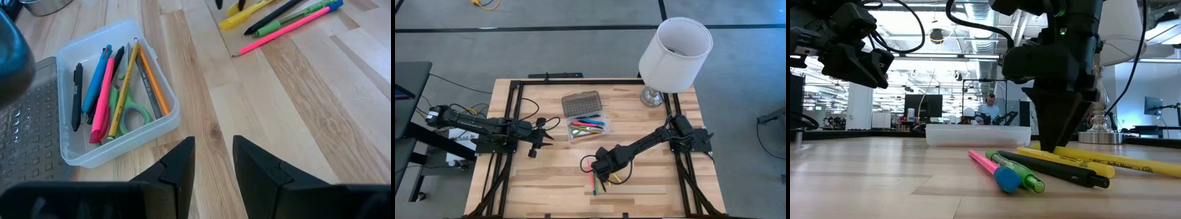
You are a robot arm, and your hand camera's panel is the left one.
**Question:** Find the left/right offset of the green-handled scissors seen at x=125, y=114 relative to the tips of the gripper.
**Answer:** 3.9 inches to the left

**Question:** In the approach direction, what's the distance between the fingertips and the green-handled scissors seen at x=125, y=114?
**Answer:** approximately 5.3 inches

